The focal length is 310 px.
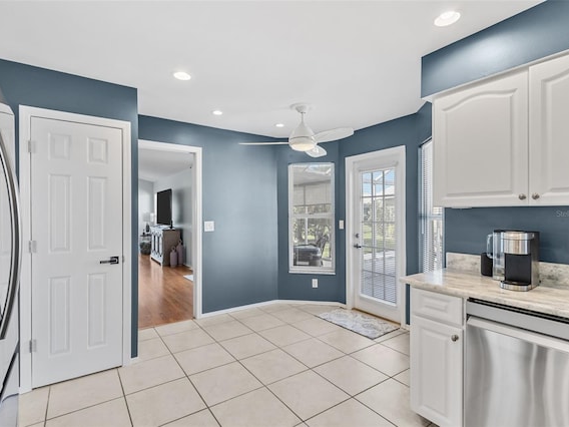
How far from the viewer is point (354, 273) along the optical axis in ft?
14.2

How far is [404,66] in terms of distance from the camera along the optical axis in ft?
7.97

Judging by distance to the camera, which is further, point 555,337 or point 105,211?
point 105,211

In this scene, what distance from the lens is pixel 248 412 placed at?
6.84 ft

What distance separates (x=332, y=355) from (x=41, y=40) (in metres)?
3.36

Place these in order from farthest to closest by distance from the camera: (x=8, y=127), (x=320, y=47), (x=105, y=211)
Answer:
1. (x=105, y=211)
2. (x=320, y=47)
3. (x=8, y=127)

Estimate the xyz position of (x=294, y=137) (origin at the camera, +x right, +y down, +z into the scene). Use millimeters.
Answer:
(88, -733, 2989)

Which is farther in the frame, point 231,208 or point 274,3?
point 231,208

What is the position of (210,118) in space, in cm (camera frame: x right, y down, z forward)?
(-88, -113, 363)

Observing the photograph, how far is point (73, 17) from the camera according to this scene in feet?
5.74

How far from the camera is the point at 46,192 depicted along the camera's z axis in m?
2.31

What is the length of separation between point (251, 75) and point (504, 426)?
2.76 m

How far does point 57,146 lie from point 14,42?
28.4 inches

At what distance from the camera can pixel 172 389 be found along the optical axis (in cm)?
233

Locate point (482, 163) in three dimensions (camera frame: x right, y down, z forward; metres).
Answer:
(1.21, -0.30, 1.95)

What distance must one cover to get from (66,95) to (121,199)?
3.04 ft

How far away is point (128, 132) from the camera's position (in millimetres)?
2667

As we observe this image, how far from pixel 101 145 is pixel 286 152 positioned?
8.43 feet

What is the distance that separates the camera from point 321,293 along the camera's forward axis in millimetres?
4515

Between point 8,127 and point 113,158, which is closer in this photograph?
point 8,127

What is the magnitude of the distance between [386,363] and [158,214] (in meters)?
8.23

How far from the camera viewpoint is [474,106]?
6.48 feet

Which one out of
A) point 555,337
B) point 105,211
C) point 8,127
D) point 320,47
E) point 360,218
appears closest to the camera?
point 8,127
